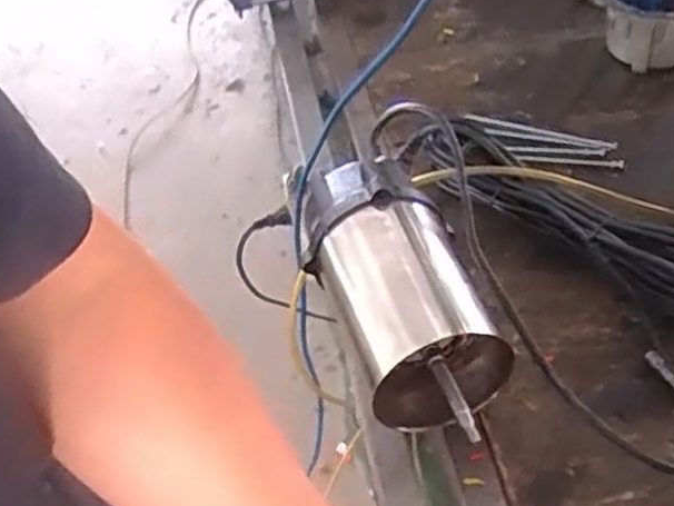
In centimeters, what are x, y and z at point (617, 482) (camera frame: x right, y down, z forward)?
(22.5, 18.4, 53.2)

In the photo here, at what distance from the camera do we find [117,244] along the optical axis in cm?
38.9

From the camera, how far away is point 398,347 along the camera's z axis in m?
0.566

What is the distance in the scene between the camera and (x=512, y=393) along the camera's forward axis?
0.624 m

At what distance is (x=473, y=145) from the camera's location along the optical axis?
798 mm

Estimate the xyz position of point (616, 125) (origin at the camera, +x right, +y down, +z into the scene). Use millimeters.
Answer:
(366, -168, 923)

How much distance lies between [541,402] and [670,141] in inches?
17.75

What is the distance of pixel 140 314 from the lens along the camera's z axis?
38.0 centimetres

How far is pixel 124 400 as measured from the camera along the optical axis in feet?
1.229

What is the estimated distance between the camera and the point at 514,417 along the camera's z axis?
60.6 cm

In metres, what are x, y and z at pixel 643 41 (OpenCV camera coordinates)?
(0.417, -0.287, 0.968)

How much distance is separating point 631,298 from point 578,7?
594 mm

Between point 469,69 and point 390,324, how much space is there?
560mm

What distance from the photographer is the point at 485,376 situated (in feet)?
2.037

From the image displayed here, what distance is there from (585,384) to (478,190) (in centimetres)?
26.2

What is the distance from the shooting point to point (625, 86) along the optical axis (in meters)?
0.960
